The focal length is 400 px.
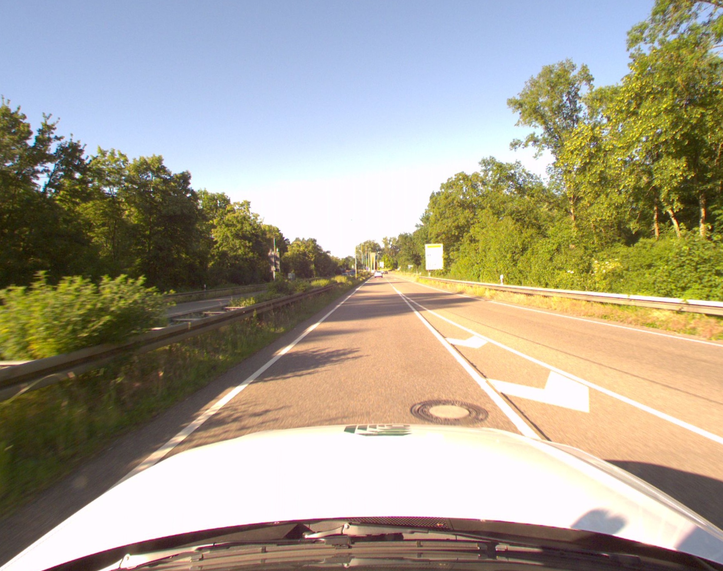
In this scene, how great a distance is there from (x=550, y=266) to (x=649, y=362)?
18.1m

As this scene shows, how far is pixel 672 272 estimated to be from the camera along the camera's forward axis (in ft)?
48.3

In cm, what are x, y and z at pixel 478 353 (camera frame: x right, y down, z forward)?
(221, 125, 754)

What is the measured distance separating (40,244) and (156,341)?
1117 inches

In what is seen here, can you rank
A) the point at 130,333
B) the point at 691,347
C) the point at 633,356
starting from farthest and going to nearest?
the point at 691,347, the point at 633,356, the point at 130,333

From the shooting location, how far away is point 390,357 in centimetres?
744

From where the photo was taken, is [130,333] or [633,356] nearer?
[130,333]

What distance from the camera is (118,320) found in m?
5.14

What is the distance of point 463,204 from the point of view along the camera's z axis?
4913 centimetres

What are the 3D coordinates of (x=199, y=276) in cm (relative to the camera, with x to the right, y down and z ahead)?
(-1676, -94, 4214)

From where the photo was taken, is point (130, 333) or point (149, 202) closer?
point (130, 333)

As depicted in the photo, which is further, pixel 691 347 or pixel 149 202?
pixel 149 202

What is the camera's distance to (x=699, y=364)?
6529 mm

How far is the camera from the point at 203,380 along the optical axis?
599cm

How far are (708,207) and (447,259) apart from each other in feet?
102

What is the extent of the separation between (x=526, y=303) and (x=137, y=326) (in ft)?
52.2

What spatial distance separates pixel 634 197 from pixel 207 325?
3586 centimetres

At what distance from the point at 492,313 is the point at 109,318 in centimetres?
1255

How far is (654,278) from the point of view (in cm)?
1450

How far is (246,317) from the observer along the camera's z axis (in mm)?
10630

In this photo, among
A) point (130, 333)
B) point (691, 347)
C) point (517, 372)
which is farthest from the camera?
point (691, 347)

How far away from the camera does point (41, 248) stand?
28.3 metres

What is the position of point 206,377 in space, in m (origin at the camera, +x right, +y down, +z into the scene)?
(-2.39, 1.40, 6.33)
